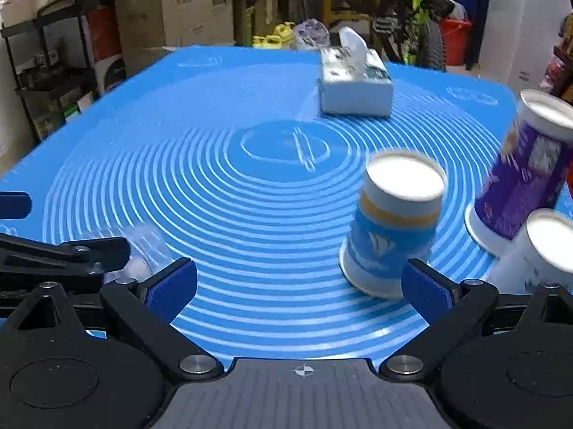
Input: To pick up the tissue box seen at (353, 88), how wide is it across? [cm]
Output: 9.2 centimetres
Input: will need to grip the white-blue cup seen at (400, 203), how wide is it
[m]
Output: 0.054 metres
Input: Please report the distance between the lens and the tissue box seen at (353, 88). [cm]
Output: 42.8 centimetres
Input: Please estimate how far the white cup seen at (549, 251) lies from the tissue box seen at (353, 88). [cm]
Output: 31.8 centimetres
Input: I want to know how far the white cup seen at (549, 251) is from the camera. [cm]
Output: 16.4 centimetres
